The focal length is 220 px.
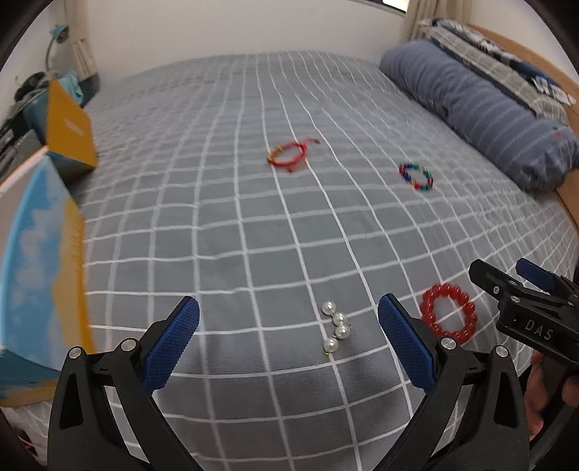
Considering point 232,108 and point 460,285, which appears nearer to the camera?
point 460,285

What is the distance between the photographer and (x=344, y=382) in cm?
13.8

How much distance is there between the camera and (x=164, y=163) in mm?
291

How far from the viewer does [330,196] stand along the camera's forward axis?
0.831ft

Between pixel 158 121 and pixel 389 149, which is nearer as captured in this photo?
pixel 389 149

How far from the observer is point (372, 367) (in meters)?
0.145

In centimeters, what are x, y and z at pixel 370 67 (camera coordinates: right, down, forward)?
(40.3, -83.2, 79.3)

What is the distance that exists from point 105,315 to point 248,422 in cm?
16.2

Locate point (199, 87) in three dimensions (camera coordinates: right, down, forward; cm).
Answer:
(-30.0, -50.8, 58.4)

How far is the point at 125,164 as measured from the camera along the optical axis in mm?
297

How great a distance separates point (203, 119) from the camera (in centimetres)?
41.0

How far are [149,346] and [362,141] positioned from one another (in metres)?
0.414

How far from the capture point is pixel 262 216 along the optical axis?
0.759 feet

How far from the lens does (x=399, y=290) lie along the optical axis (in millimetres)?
189

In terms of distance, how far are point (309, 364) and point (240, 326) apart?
62 millimetres

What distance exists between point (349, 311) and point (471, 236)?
0.229 metres

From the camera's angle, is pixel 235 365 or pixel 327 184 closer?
pixel 235 365
